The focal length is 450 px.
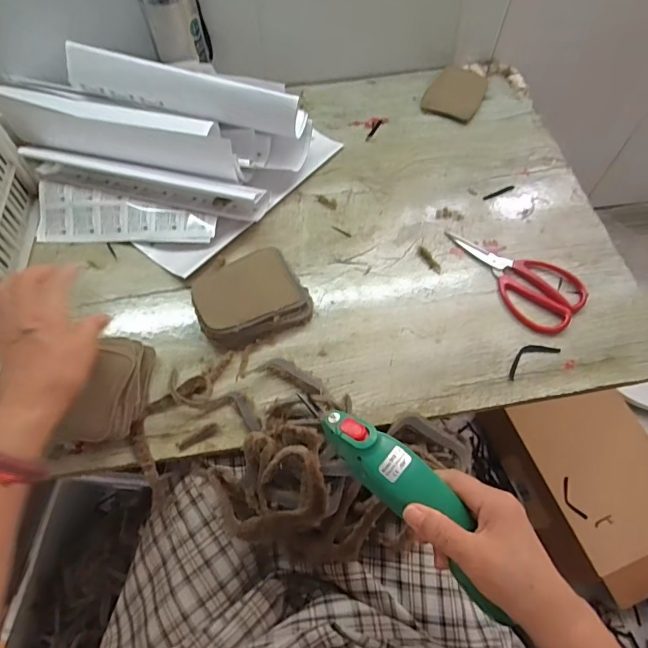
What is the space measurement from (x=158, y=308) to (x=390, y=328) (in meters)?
0.29

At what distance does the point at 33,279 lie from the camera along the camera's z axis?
395 mm

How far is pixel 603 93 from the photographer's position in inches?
38.65

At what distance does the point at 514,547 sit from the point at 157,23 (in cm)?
74.2

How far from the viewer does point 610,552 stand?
2.731 feet

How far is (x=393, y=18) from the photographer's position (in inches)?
29.94

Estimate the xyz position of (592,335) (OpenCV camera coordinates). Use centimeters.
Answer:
(32.9, 1.4, 54.5)

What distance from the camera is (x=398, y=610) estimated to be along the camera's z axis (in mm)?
435

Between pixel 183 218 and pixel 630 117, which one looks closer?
pixel 183 218

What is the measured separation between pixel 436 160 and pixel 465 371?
1.164ft

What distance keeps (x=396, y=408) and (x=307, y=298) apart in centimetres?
17.1

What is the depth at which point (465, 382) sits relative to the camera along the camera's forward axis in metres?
0.52

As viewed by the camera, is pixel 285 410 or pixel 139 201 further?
pixel 139 201

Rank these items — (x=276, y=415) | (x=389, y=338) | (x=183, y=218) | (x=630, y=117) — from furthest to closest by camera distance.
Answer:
(x=630, y=117), (x=183, y=218), (x=389, y=338), (x=276, y=415)

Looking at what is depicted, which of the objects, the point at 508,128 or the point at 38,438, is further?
the point at 508,128

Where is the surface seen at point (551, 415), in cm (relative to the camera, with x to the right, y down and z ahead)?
(46.5, 18.7, 90.9)

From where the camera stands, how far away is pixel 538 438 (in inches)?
36.04

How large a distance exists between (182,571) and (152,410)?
0.17m

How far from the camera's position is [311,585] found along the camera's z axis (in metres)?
0.48

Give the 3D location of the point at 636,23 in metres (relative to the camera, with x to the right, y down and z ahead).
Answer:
(0.625, -0.601, 0.891)

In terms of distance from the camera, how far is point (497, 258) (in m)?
0.60

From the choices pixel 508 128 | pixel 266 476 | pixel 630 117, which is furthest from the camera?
pixel 630 117

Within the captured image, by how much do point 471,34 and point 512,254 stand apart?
0.44 metres
